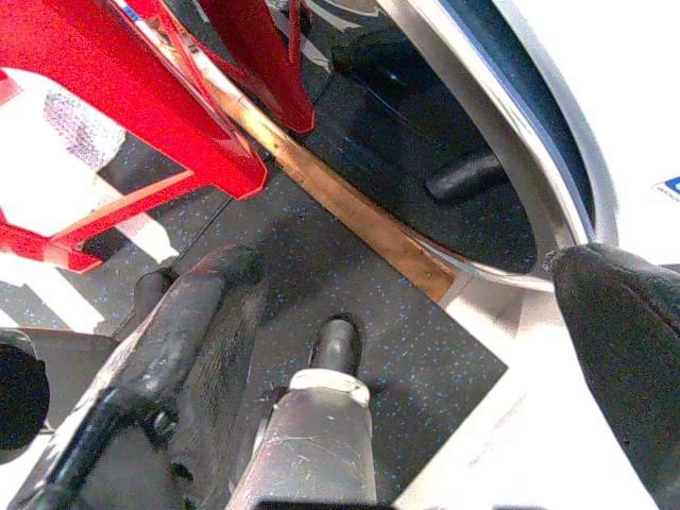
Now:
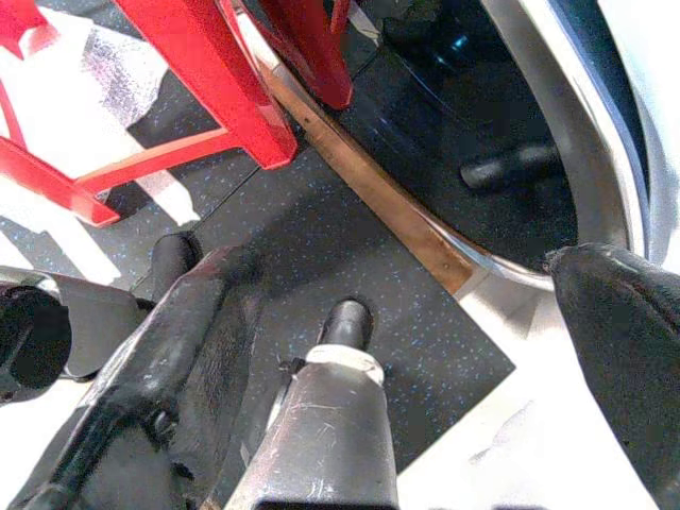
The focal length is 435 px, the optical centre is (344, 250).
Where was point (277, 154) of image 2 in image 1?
[248, 184]
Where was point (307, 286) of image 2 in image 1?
[292, 309]
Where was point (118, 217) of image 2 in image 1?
[98, 261]
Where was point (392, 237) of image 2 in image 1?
[371, 252]
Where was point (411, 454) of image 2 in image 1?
[413, 467]
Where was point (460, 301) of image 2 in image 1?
[446, 308]
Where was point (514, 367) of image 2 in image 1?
[506, 367]
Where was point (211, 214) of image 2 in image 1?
[190, 248]
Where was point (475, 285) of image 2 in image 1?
[459, 290]
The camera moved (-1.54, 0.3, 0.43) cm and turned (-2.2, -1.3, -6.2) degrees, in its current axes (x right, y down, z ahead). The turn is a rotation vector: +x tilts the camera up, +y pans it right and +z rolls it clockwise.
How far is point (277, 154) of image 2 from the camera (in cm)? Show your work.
In image 1: (248, 184)
Lens distortion: small
With the camera's turn undone = (248, 184) rotated by (2.2, 1.3, 6.2) degrees = (266, 158)
Disparity in x = 266 − 277 = -11 px
Pixels from centre = 266 − 344 = -78 px
Depth = (focal length × move right − pixels from centre × move ahead) / disparity = (435 × (-1.54) − (-78) × 0.43) / (-11) = (-669.9 − (-33.54)) / (-11) = -636.36 / (-11) = 57.9 cm
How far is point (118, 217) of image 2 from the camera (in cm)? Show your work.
In image 1: (98, 261)
Lens distortion: small
With the camera's turn undone = (98, 261) rotated by (2.2, 1.3, 6.2) degrees = (112, 218)
Disparity in x = 112 − 118 = -6 px, too small to triangulate
Depth ≈ 70.8 cm
